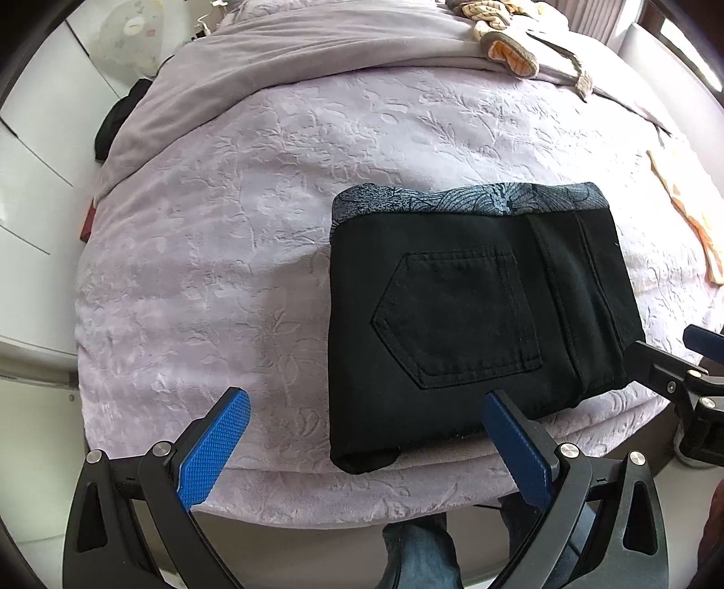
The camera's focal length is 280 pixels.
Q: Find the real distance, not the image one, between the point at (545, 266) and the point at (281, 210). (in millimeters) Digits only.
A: 263
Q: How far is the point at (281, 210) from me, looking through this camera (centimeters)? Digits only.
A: 28.2
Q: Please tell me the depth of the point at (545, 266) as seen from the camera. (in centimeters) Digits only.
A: 18.6
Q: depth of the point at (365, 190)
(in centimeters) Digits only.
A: 21.2
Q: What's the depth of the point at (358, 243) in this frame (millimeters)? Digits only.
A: 195
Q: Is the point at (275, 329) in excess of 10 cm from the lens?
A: Yes.
